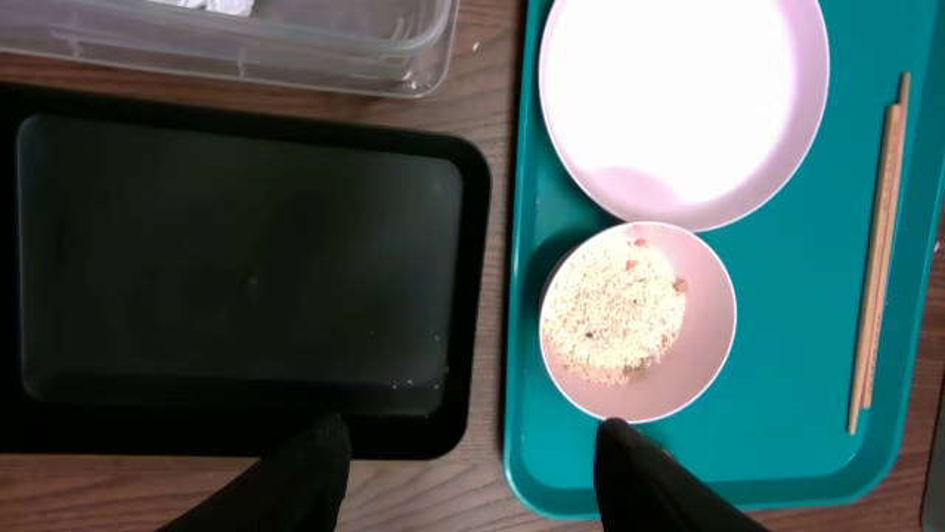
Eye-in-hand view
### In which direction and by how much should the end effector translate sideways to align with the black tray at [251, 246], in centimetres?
left 13.2

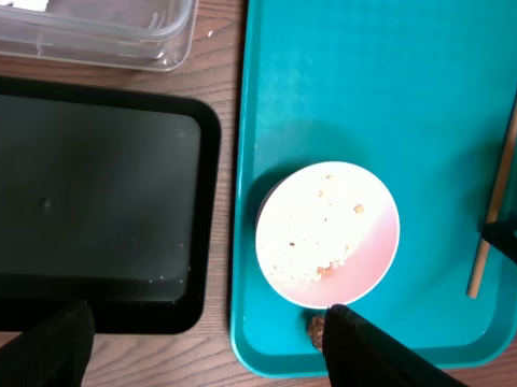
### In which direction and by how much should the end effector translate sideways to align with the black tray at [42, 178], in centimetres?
left 13.5

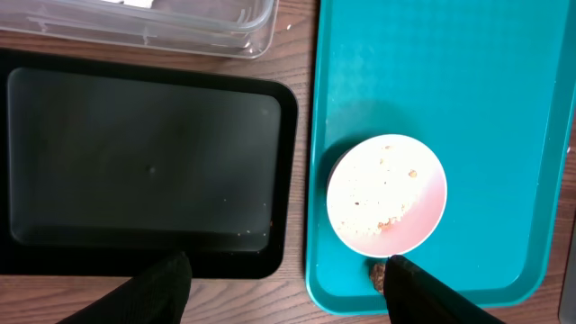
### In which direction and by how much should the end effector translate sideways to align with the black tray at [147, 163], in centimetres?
left 13.8

